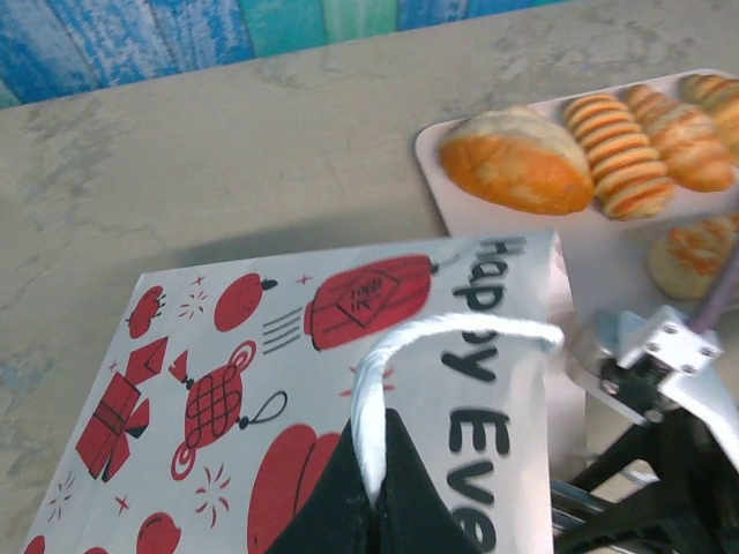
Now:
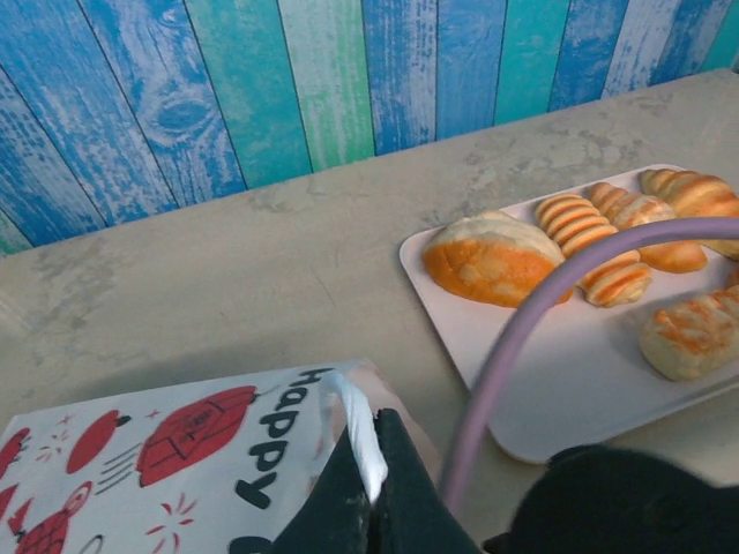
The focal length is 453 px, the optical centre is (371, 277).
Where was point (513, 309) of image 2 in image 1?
[527, 214]
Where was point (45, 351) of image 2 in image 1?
[46, 217]
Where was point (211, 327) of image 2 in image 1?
[216, 206]
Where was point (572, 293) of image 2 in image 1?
[589, 203]
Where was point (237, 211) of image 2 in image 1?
[243, 82]
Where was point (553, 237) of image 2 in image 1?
[580, 141]
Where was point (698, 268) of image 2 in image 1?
[723, 188]
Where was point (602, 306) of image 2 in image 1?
[617, 218]
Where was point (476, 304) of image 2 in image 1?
[489, 205]
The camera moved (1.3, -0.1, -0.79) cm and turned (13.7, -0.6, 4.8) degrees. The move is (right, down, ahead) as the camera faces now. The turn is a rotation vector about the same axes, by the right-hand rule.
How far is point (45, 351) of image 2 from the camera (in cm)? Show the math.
In image 1: (46, 217)
Lens distortion: small
With the camera's turn undone = (46, 217) rotated by (-13.7, 0.6, -4.8) degrees = (52, 353)
Parallax in x = 52 - 45 = 7 px, too small to triangulate
Estimated depth ~ 46.0 cm
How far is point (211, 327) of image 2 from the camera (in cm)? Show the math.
In image 1: (216, 206)
Lens distortion: small
With the camera's turn undone = (216, 206) rotated by (-13.7, 0.6, -4.8) degrees = (221, 328)
Parallax in x = 221 - 211 = 10 px
Pixels from centre = 221 - 371 = -150 px
Depth = (focal length * move right - pixels from centre * move ahead) / parallax = (453 * 1.3 - (-150) * (-0.79)) / 10 = (588.9 - 118.5) / 10 = 470.4 / 10 = 47.0 cm
